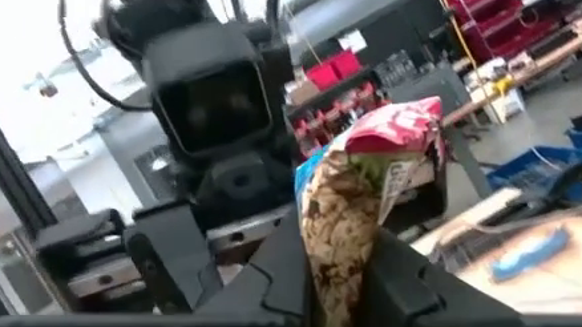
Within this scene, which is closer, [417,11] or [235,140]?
[235,140]

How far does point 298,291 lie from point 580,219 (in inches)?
28.57

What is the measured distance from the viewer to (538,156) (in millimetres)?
2757

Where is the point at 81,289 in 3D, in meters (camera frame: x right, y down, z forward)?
(-0.094, 0.056, 0.190)

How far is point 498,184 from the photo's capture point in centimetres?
266.0

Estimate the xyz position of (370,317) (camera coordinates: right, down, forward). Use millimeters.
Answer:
(14, 27, 78)

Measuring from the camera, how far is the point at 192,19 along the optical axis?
0.235 metres

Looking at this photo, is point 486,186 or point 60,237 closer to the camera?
point 60,237

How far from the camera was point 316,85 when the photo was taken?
91.43 inches

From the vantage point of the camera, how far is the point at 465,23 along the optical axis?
449.4cm

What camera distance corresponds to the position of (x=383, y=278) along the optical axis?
0.071 meters

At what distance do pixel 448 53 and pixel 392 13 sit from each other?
2.474 feet

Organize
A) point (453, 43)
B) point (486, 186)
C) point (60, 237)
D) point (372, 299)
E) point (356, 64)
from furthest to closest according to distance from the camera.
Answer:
point (453, 43)
point (486, 186)
point (356, 64)
point (60, 237)
point (372, 299)

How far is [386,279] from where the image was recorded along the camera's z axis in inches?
2.77

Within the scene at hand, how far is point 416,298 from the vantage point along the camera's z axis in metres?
0.063

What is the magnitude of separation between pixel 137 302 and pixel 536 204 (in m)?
0.707

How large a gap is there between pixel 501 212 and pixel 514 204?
0.026m

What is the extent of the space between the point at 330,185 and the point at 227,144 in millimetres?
127

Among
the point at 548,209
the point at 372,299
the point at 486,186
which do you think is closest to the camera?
the point at 372,299

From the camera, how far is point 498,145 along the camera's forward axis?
11.630 ft

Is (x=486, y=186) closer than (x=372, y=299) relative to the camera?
No

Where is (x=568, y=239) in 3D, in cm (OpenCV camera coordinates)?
(39.4, 10.8, 61.5)

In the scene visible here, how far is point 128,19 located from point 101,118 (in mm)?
5312
